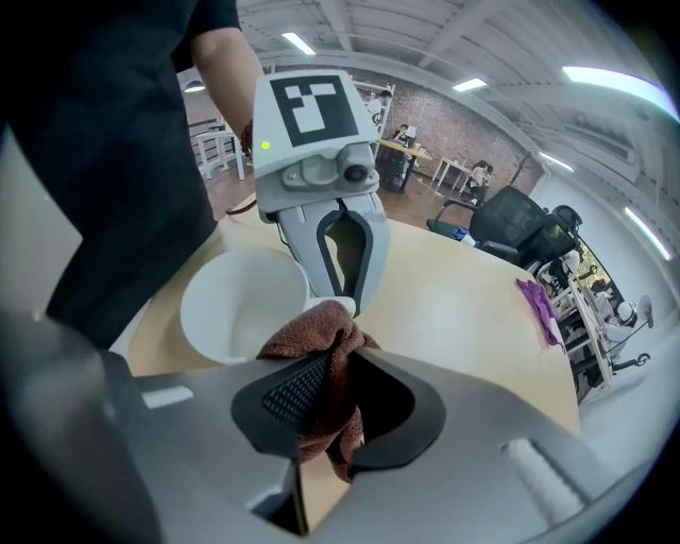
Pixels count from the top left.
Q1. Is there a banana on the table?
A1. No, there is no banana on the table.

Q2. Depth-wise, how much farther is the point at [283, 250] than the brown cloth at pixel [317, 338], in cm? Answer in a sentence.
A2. The additional distance from the camera to the point at [283, 250], beyond the brown cloth at pixel [317, 338], is 16.9 centimeters.

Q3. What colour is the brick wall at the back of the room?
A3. Reddish brown

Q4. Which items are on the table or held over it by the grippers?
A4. A white round container, a brown cloth and a purple cloth-like item.

